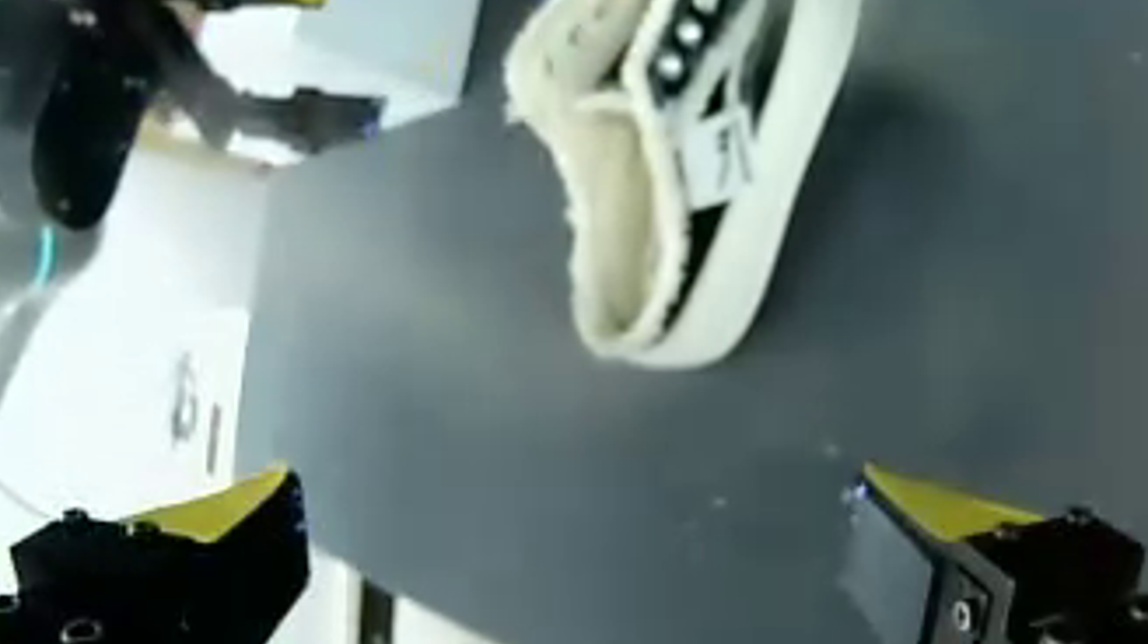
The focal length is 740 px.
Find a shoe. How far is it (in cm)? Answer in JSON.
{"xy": [677, 75], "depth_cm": 26.7}
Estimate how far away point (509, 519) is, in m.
0.401
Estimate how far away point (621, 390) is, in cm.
36.4
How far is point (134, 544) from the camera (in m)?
0.069
